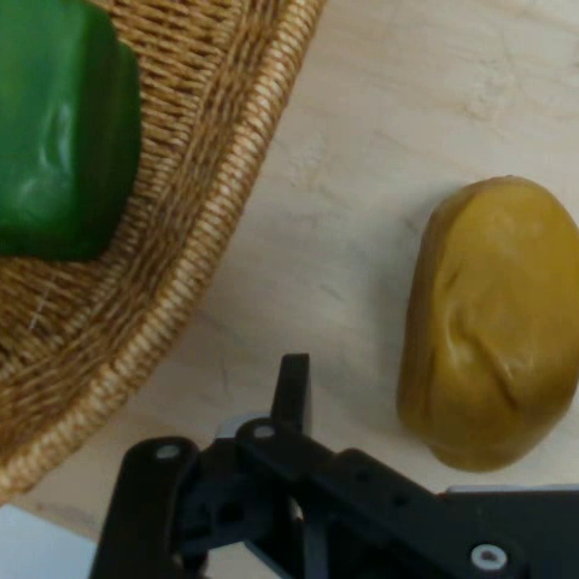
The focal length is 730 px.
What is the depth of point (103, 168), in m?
0.238
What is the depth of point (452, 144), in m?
0.283
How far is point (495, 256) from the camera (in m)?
0.227
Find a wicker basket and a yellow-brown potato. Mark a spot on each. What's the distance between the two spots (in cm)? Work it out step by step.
Wicker basket: pixel (218, 181), depth ≈ 20.3 cm
Yellow-brown potato: pixel (495, 319), depth ≈ 22.1 cm
Gap across the image ≈ 8.9 cm
Depth gap = 22.1 − 20.3 = 1.8 cm
Total distance = √(gap across the image² + depth gap²) = √(8.9² + 1.8²) = 9.1 cm
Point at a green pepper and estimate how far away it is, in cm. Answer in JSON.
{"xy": [42, 127], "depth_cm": 21.4}
